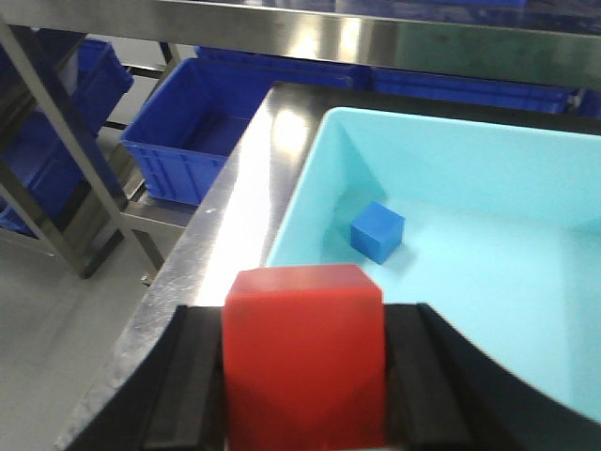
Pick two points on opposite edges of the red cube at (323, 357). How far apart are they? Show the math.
Physical size ≈ 3.4 cm
Edges: (224, 360), (385, 356)
Apparent size = √((385 − 224)² + (360 − 356)²) = 161 px
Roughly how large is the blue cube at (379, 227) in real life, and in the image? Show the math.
Physical size ≈ 4.6 cm
Edges: (362, 254), (391, 211)
Apparent size = √((391 − 362)² + (254 − 211)²) = 52 px
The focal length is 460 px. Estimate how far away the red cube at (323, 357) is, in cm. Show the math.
Distance = focal length × physical size / apparent size = 460 × 3.4 / 161 = 9.7 cm
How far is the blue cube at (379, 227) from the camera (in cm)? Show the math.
Distance = focal length × physical size / apparent size = 460 × 4.6 / 52 = 40.7 cm
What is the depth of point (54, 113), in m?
0.812
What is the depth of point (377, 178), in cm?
44.7
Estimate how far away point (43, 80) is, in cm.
76.4
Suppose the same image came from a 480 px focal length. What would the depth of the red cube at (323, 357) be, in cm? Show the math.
Distance = focal length × physical size / apparent size = 480 × 3.4 / 161 = 10.1 cm
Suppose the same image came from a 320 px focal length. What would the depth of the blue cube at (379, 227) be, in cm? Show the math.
Distance = focal length × physical size / apparent size = 320 × 4.6 / 52 = 28.3 cm
